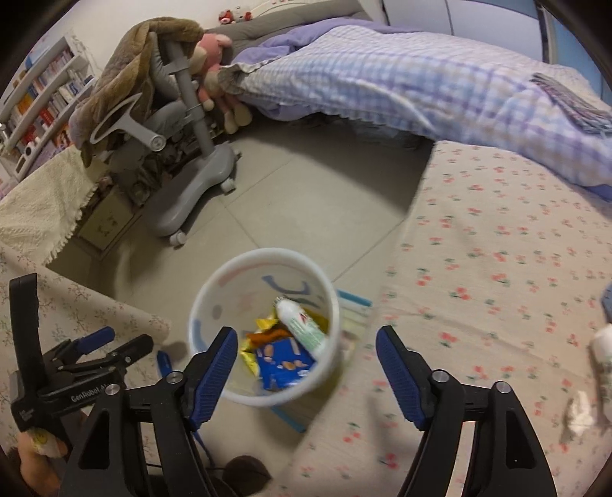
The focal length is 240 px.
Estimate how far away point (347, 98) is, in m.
0.526
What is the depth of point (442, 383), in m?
0.067
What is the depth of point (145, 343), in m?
0.169
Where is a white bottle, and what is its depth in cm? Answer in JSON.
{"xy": [290, 313], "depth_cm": 32.9}
